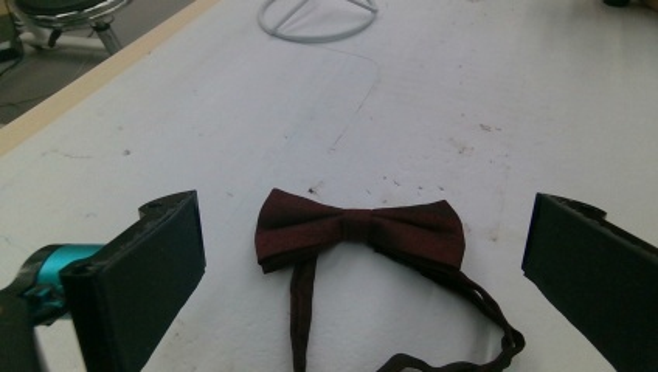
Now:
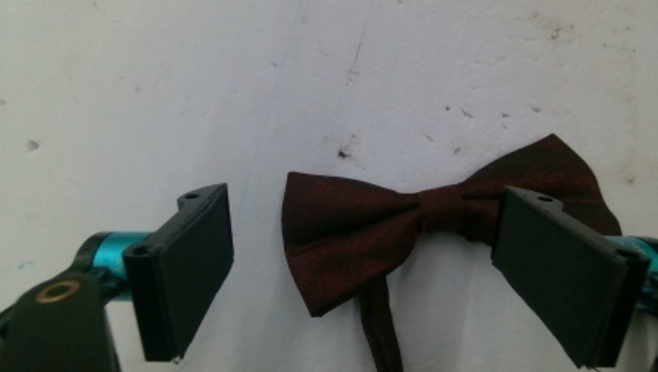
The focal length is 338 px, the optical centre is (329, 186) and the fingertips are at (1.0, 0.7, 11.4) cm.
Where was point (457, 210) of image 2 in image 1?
[365, 220]
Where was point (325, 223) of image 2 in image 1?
[284, 216]
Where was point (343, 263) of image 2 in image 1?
[288, 238]
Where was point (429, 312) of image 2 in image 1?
[339, 294]
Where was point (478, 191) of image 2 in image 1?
[383, 214]
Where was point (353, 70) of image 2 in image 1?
[332, 148]
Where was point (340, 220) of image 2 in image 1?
[294, 216]
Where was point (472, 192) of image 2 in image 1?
[378, 214]
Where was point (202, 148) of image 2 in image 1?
[227, 171]
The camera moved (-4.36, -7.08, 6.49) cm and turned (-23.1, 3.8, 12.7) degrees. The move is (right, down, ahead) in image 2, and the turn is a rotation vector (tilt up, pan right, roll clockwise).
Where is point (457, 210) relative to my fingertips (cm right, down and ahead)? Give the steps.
In image 1: (365, 220)
Lens distortion: small
With the camera's turn undone = (365, 220) rotated by (23.1, -3.8, -12.7) degrees = (335, 75)
Shift in y = 75 - 210 = -135 px
Pixels from centre = 75 - 186 = -111 px
Depth = (focal length * move down - pixels from centre * move ahead) / shift = (338 * (-7.08) - (-111) * 6.49) / (-135) = (-2393.04 - (-720.39)) / (-135) = -1672.65 / (-135) = 12.4 cm
Right of the camera = (x - centre x) * depth / focal length = (457 - 329) * 12.4 / 338 = 4.7 cm
Down from the camera = (y - centre y) * depth / focal length = (210 - 186) * 12.4 / 338 = 0.9 cm
From the fingertips = (right, down, depth) - fingertips = (4.7, 0.9, 12.4) - (1.0, 0.7, 11.4) = (3.7, 0.2, 1.0) cm
If I closed now, would that point be between the fingertips? maybe
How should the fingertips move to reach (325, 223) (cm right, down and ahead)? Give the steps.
In image 1: (284, 216)
Lens distortion: small
With the camera's turn undone = (284, 216) rotated by (23.1, -3.8, -12.7) degrees = (251, 89)
Shift in y = 89 - 223 = -134 px
Pixels from centre = 89 - 186 = -97 px
Depth = (focal length * move down - pixels from centre * move ahead) / shift = (338 * (-7.08) - (-97) * 6.49) / (-134) = (-2393.04 - (-629.53)) / (-134) = -1763.51 / (-134) = 13.2 cm
Right of the camera = (x - centre x) * depth / focal length = (325 - 329) * 13.2 / 338 = -0.2 cm
Down from the camera = (y - centre y) * depth / focal length = (223 - 186) * 13.2 / 338 = 1.4 cm
From the fingertips = (right, down, depth) - fingertips = (-0.2, 1.4, 13.2) - (1.0, 0.7, 11.4) = (-1.2, 0.7, 1.8) cm
If I closed now, would that point be between the fingertips? maybe
